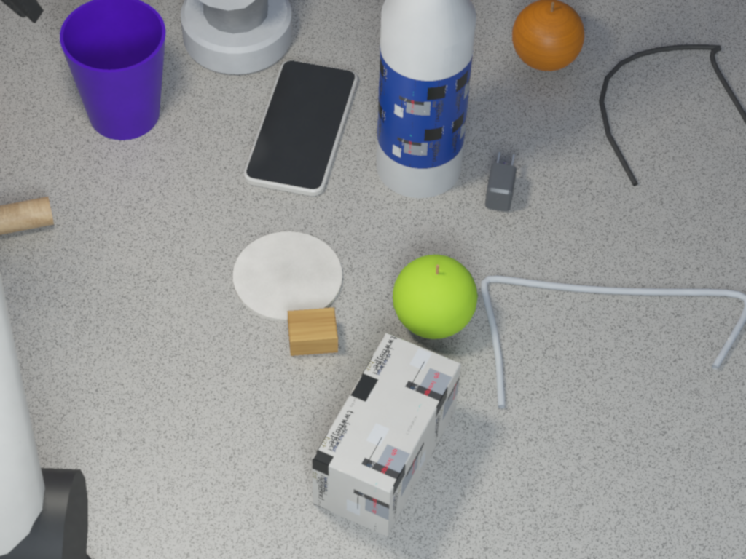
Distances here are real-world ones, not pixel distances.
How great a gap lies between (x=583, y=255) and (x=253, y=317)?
0.287 metres

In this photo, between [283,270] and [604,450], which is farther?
[283,270]

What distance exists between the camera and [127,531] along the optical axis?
127.4 centimetres

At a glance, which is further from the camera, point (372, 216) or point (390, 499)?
point (372, 216)

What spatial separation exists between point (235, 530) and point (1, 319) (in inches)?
15.59

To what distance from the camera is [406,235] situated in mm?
1448

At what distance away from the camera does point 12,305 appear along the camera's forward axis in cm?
139.5

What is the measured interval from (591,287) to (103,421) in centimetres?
41.8

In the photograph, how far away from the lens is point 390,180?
146.7 cm

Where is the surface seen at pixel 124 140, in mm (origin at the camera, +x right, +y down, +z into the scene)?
(-222, -125, 1504)

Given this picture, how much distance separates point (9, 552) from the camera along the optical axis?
1.061 metres

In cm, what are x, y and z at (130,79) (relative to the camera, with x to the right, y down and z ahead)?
(-20.6, -17.0, 142.8)

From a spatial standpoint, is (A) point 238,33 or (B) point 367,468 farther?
(A) point 238,33

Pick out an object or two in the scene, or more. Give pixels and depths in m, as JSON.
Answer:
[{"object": "plug", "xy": [500, 185], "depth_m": 1.446}, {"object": "box", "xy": [385, 434], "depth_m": 1.249}]

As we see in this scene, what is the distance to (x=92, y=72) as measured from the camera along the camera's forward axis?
1.417 metres

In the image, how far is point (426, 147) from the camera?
4.650ft

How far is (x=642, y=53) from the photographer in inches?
62.01

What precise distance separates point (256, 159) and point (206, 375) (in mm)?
225
